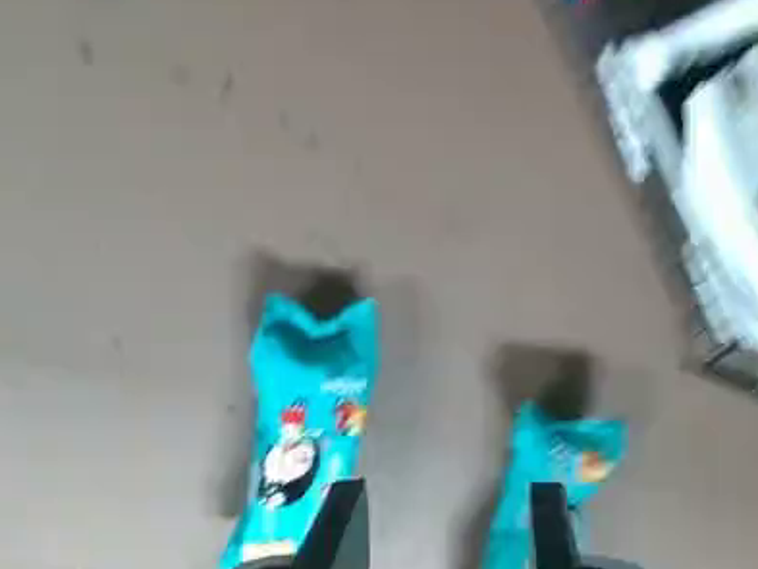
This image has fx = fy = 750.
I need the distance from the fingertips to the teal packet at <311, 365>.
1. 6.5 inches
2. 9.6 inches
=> 1.
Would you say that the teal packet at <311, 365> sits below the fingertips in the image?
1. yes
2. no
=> 2.
